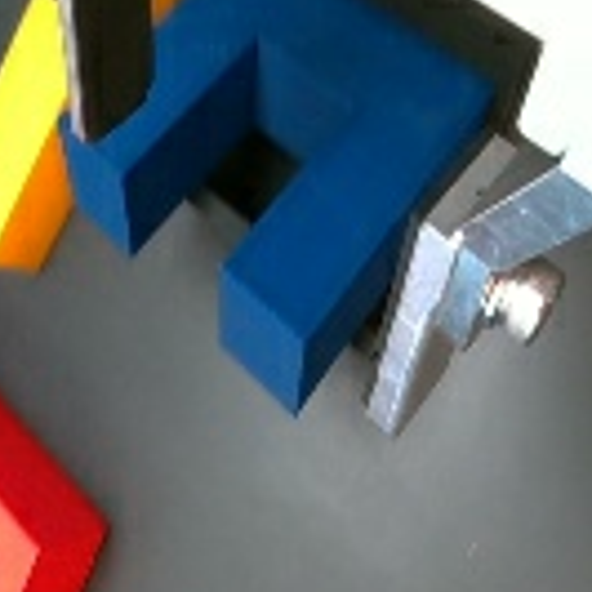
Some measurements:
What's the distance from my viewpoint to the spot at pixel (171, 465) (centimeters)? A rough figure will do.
30

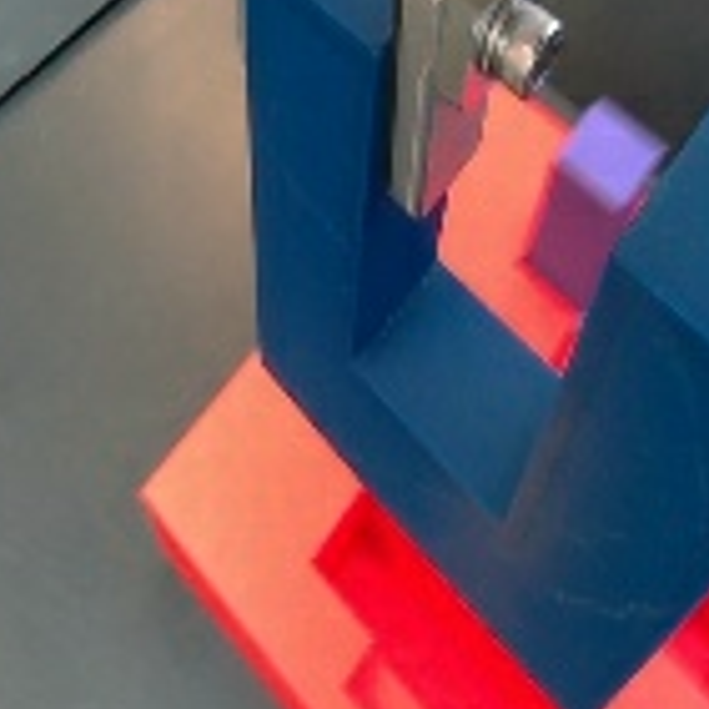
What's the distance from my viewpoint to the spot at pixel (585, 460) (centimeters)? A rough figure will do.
13

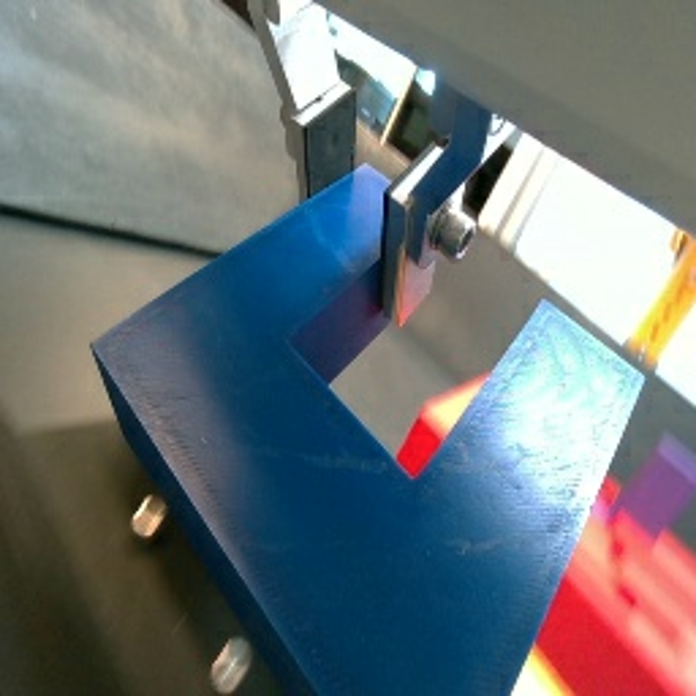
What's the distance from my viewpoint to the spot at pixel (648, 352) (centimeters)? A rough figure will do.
50

